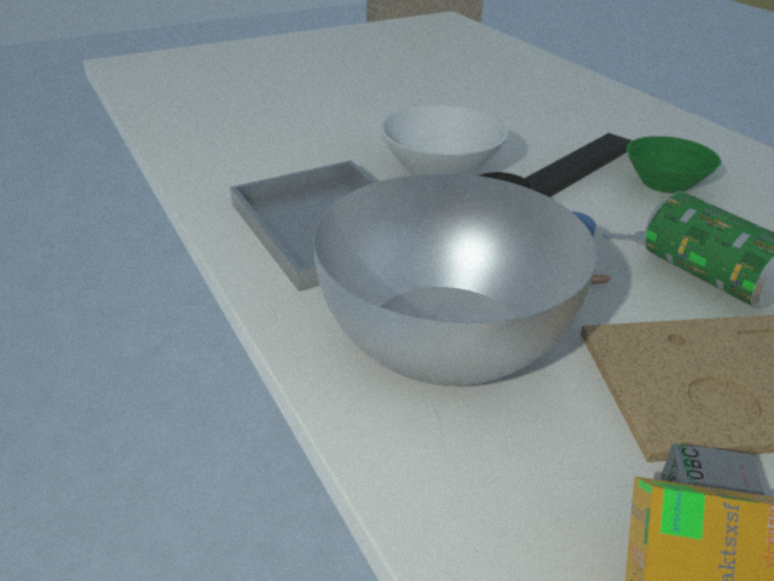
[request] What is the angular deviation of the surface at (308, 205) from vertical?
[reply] roughly 90°
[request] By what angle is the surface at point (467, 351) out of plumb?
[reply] roughly 9°
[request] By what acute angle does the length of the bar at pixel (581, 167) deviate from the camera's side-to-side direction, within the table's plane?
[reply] roughly 46°
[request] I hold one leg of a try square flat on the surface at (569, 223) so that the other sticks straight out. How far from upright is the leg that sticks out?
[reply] roughly 88°
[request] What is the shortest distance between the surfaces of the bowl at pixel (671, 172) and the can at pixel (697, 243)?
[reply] roughly 8.4 centimeters
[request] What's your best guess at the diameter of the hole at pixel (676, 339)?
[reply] roughly 1.4 centimeters
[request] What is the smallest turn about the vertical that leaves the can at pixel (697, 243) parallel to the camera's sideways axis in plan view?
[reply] roughly 54°
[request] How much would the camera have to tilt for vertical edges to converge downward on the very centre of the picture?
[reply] roughly 54°
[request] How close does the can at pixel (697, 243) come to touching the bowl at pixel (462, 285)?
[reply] roughly 13.1 centimeters
